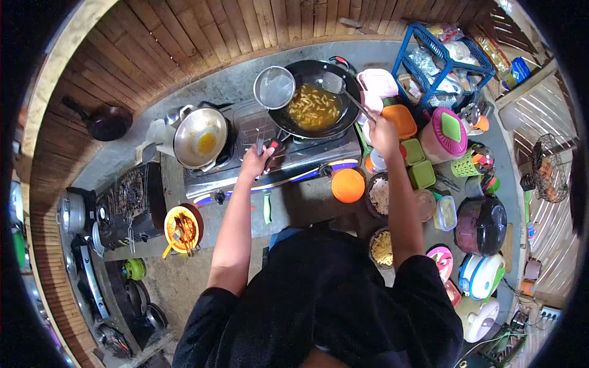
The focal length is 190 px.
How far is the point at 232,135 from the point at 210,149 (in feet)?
0.34

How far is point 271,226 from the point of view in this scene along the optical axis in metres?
0.74

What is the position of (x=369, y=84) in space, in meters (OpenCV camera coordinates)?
(0.318, -0.472, 0.690)

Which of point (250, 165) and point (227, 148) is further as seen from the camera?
point (227, 148)

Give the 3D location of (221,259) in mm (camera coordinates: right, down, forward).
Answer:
(-154, 138, 342)

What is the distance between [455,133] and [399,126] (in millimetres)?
255

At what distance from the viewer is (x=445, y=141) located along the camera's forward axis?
544 millimetres

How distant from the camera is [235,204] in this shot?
40.7 cm

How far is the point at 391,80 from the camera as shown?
0.68 m

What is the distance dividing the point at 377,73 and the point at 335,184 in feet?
1.87

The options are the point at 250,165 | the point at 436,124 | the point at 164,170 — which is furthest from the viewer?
the point at 164,170

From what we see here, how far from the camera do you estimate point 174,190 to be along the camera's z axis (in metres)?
0.77

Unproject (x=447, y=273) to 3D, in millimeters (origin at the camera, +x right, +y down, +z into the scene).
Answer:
(743, 405, 640)

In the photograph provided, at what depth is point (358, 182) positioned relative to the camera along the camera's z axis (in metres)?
0.67

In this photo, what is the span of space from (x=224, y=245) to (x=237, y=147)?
0.42 m

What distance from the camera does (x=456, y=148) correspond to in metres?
0.53

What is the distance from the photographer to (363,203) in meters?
0.73

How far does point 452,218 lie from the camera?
63.9 cm

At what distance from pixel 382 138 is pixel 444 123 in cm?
44.0

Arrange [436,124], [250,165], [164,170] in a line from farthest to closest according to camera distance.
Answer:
1. [164,170]
2. [436,124]
3. [250,165]

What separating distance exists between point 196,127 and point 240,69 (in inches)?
11.03

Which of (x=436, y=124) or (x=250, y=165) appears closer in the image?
(x=250, y=165)
